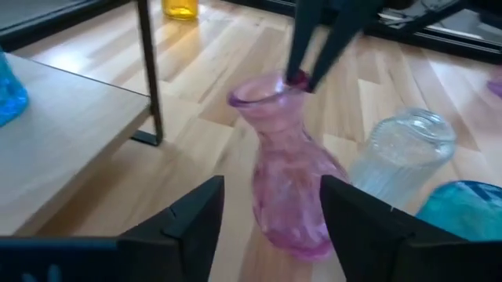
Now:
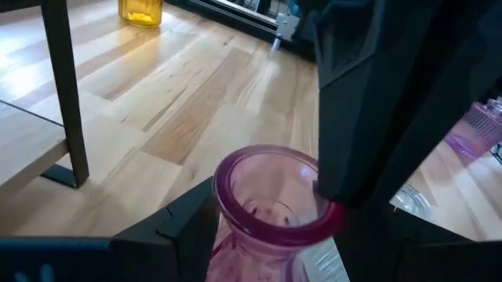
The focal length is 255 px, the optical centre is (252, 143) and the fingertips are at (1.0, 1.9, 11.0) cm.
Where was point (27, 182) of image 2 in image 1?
[122, 143]
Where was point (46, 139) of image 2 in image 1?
[137, 105]
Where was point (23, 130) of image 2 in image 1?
[119, 101]
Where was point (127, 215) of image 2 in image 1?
[196, 164]
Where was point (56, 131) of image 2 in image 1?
[143, 100]
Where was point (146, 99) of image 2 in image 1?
[196, 79]
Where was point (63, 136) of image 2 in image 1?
[149, 102]
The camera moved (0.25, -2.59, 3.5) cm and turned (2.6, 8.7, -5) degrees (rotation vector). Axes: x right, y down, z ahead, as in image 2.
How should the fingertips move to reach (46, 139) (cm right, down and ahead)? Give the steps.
Match in image 1: (137, 105)
Lens distortion: small
With the camera's turn undone = (137, 105) rotated by (-2.6, -8.7, 5) degrees = (91, 102)
Shift in x = 91 - 46 = 45 px
Pixels from centre = 91 - 252 = -161 px
Depth = (focal length · move right - pixels from centre · move ahead) / shift = (255 · 0.25 - (-161) · 3.5) / 45 = (63.75 - (-563.5)) / 45 = 627.25 / 45 = 13.9 cm
Right of the camera ≈ -11.4 cm
Down from the camera ≈ -0.2 cm
From the fingertips = (right, down, depth) - fingertips = (-11.4, -0.2, 13.9) - (1.0, 1.9, 11.0) = (-12.4, -2.1, 2.9) cm
Between the fingers? no
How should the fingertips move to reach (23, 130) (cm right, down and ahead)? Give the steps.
Match in image 1: (119, 101)
Lens distortion: small
With the camera's turn undone = (119, 101) rotated by (-2.6, -8.7, 5) degrees = (71, 95)
Shift in x = 71 - 23 = 48 px
Pixels from centre = 71 - 252 = -181 px
Depth = (focal length · move right - pixels from centre · move ahead) / shift = (255 · 0.25 - (-181) · 3.5) / 48 = (63.75 - (-633.5)) / 48 = 697.25 / 48 = 14.5 cm
Right of the camera ≈ -13.2 cm
Down from the camera ≈ -0.7 cm
From the fingertips = (right, down, depth) - fingertips = (-13.2, -0.7, 14.5) - (1.0, 1.9, 11.0) = (-14.2, -2.6, 3.5) cm
Between the fingers? no
